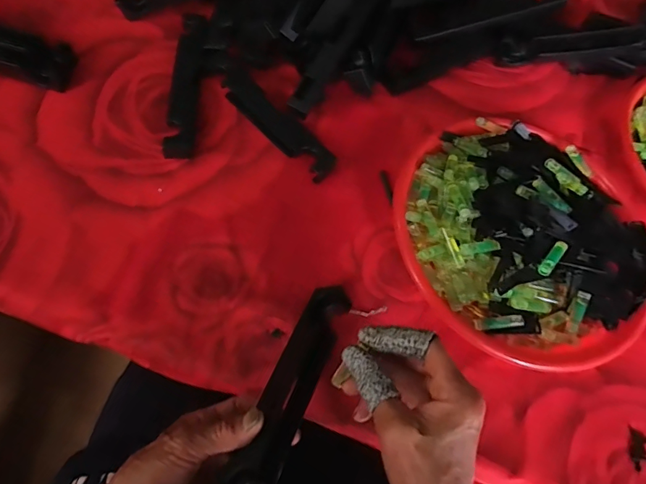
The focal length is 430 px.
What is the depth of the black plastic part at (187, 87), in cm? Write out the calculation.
Edge pixels: (196, 14), (177, 159)
Physical span ≈ 16.8 cm
Apparent span = sqrt((196 - 177)^2 + (159 - 14)^2) = 146 px
Depth = focal length * physical span / apparent span = 430 * 16.8 / 146 = 49.5 cm
